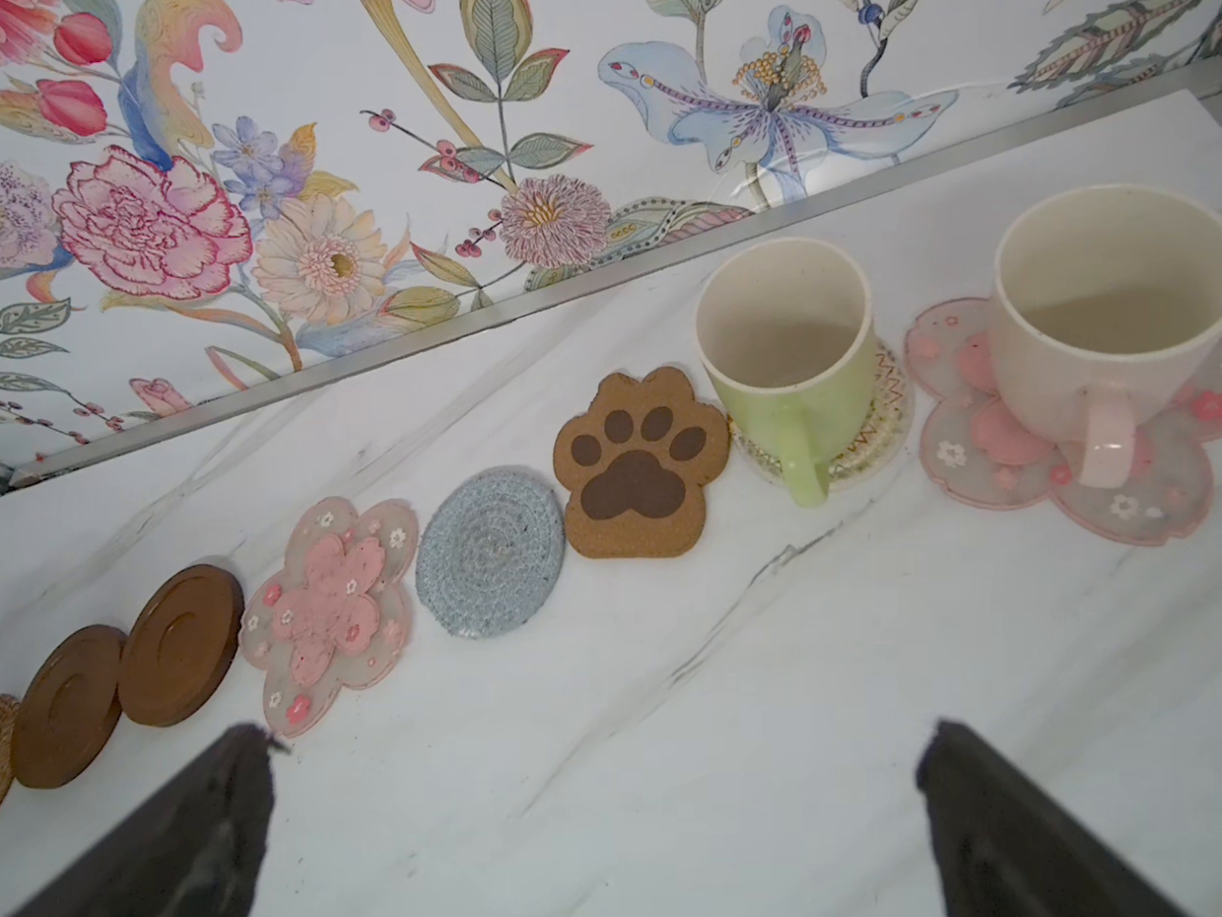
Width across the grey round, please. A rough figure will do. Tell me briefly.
11 centimeters
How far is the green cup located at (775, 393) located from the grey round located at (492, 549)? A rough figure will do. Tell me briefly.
That's roughly 23 centimeters.
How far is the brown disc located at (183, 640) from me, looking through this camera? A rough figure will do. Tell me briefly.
Somewhere near 50 centimeters.
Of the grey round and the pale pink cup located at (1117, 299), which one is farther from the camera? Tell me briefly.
The grey round lies farther out.
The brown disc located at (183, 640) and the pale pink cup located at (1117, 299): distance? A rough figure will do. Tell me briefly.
Approximately 62 centimeters.
